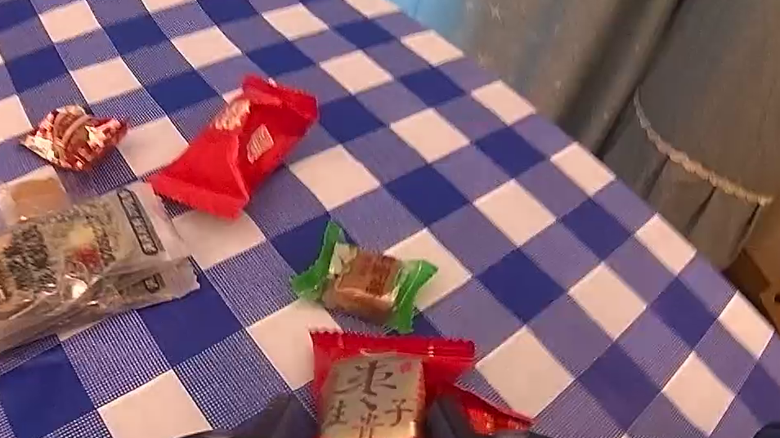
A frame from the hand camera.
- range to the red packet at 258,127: 8.9 inches
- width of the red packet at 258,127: 1.2 inches
